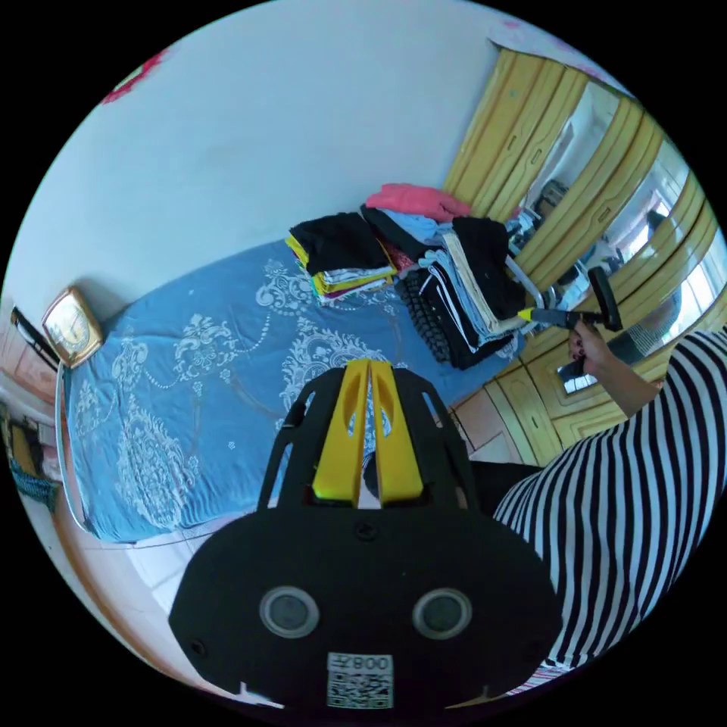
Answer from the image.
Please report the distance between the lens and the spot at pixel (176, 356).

0.674 m.

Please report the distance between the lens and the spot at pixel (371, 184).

0.913 m.

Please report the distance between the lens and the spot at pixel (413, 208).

0.754 m.

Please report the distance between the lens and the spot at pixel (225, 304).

0.797 m.

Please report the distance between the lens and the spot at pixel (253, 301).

0.827 m.

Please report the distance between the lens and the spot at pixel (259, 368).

0.731 m.

